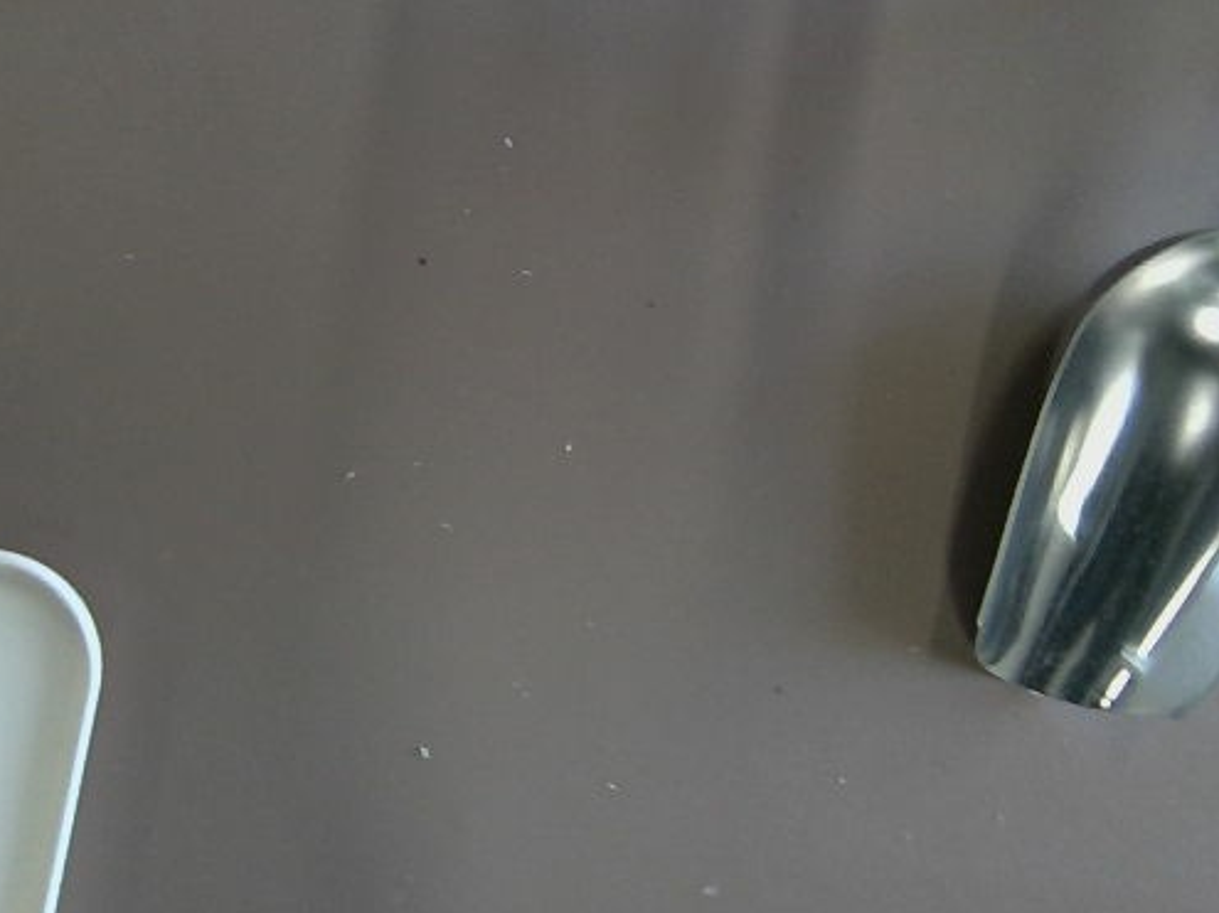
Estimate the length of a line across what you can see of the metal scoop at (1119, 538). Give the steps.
Real size ~ 12.4 cm
Edges: (1119, 279), (1119, 709)
Size in pixels = 709 - 279 = 430 px
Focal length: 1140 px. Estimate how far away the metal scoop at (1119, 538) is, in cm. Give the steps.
Depth = focal length * real size / size in pixels = 1140 * 12.4 / 430 = 32.9 cm
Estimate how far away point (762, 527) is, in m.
0.341
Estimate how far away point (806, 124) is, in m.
0.344
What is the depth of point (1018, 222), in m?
0.346
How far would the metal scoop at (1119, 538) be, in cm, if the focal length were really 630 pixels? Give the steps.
Depth = focal length * real size / size in pixels = 630 * 12.4 / 430 = 18.2 cm
